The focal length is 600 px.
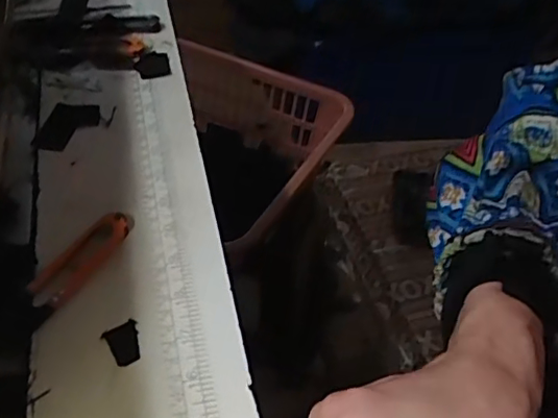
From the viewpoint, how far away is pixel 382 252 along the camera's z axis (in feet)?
2.28

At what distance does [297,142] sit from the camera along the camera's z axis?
1001mm

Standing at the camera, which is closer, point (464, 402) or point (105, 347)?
point (464, 402)

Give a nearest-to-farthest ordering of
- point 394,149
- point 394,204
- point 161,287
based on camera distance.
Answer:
point 161,287 → point 394,204 → point 394,149

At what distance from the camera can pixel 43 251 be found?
0.35 m

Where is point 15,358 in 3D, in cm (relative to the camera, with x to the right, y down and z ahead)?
(-13.4, 7.6, 30.2)

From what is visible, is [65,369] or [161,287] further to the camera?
[161,287]

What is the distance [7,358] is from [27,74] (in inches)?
9.94

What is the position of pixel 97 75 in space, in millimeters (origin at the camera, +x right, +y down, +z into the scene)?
(-144, -106, 471)

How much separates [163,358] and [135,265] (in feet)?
0.21

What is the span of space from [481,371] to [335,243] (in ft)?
1.93

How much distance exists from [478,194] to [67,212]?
24.3 centimetres

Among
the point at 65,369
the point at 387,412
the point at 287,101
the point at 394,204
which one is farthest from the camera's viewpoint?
the point at 287,101

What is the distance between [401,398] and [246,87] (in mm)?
805

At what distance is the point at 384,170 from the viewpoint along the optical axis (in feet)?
2.56

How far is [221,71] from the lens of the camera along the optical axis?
993mm

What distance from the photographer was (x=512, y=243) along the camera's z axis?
290mm

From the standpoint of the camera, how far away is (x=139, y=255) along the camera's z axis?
0.35m

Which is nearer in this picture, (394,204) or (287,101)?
(394,204)

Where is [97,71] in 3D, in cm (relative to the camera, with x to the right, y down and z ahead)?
(-14.5, -11.0, 47.3)

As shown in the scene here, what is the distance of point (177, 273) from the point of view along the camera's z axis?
348 mm

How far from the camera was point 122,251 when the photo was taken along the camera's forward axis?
0.35 metres

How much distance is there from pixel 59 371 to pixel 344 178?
530 millimetres
